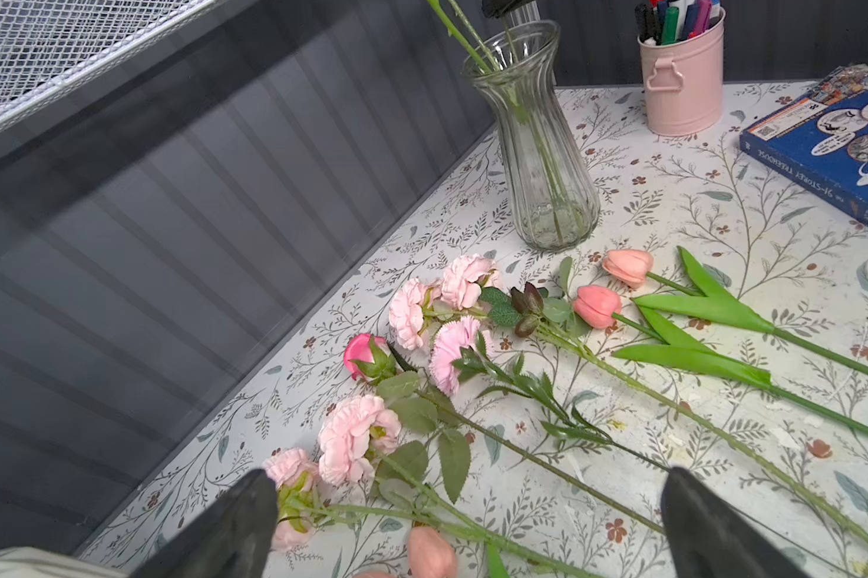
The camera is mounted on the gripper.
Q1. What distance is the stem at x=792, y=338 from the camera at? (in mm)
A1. About 309mm.

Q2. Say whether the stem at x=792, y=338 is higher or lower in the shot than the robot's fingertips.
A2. The stem at x=792, y=338 is higher in the shot.

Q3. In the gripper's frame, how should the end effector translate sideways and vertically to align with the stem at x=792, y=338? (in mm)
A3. You'd move 256mm right and 101mm down.

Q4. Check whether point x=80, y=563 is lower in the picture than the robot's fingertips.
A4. Yes.

